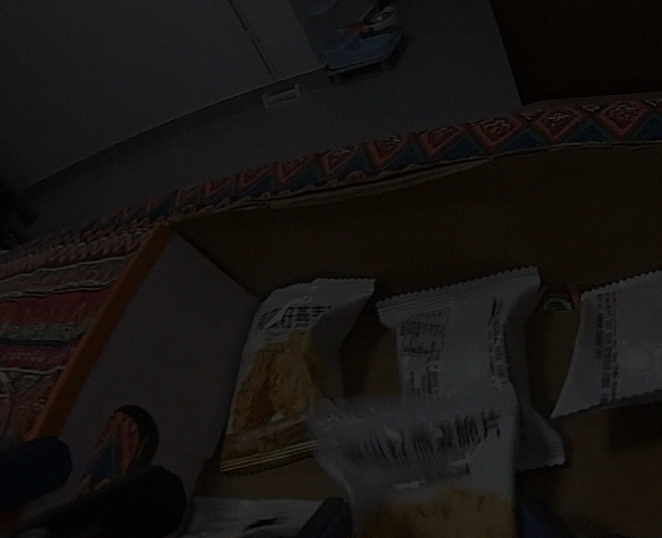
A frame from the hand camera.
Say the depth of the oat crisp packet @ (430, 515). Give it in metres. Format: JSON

{"value_m": 0.153}

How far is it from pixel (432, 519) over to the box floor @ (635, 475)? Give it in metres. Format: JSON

{"value_m": 0.064}

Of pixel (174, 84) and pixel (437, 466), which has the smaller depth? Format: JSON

{"value": "pixel (437, 466)"}

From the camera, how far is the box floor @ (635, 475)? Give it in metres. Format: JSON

{"value_m": 0.154}

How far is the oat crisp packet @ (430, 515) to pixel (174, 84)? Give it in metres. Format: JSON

{"value_m": 3.027}

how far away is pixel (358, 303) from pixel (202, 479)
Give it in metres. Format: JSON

{"value_m": 0.097}

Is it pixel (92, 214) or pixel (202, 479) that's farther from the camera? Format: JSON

{"value": "pixel (92, 214)"}

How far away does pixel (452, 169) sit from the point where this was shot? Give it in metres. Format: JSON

{"value_m": 0.199}

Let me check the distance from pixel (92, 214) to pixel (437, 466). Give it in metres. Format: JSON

{"value_m": 3.021}

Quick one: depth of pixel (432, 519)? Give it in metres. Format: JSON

{"value_m": 0.153}

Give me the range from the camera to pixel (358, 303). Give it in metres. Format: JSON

{"value_m": 0.239}

